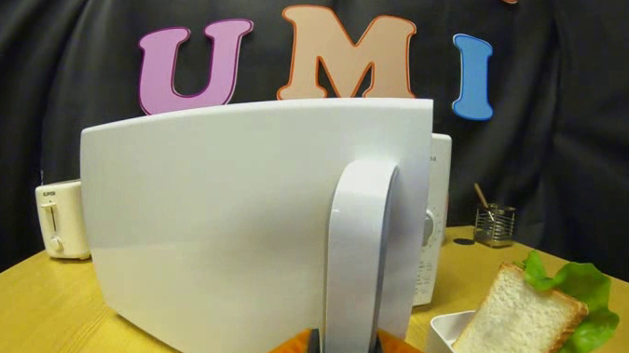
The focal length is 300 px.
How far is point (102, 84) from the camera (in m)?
0.544
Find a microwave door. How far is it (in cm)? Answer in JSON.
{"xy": [210, 235], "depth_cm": 15.3}
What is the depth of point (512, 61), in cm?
69.4
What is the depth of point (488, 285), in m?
0.404
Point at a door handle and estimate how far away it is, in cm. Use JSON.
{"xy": [359, 281], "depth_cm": 10.4}
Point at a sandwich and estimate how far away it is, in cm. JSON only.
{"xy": [526, 323], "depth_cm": 16.6}
